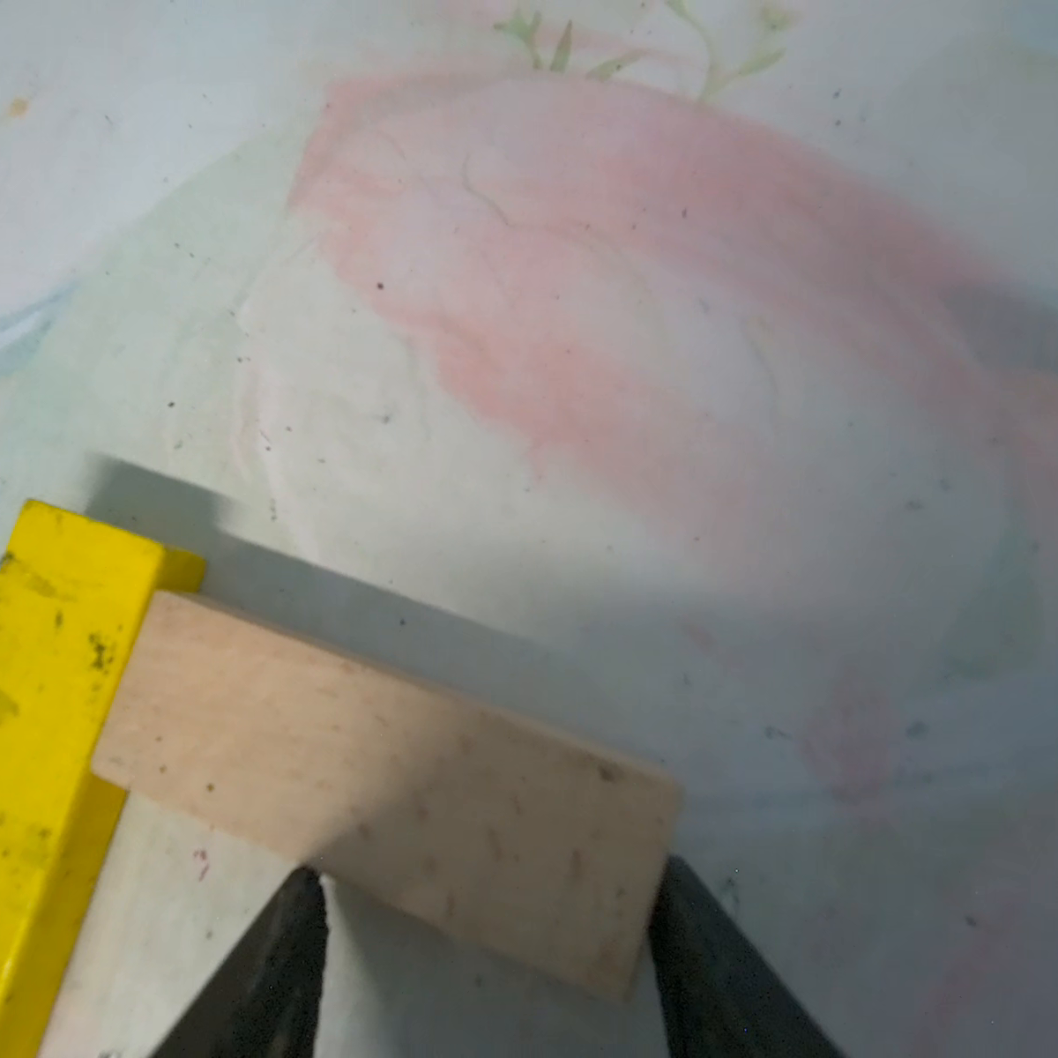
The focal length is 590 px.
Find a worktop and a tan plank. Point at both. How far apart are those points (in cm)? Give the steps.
Worktop: at (622, 274), depth ≈ 11.8 cm
Tan plank: at (386, 778), depth ≈ 8.7 cm
Difference across the image ≈ 9.2 cm
Depth difference = 11.8 - 8.7 = 3.1 cm
Total distance = √(difference across the image² + depth difference²) = √(9.2² + 3.1²) = 9.7 cm
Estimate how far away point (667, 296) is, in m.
0.116
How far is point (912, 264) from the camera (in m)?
0.112
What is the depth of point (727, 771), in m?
0.100
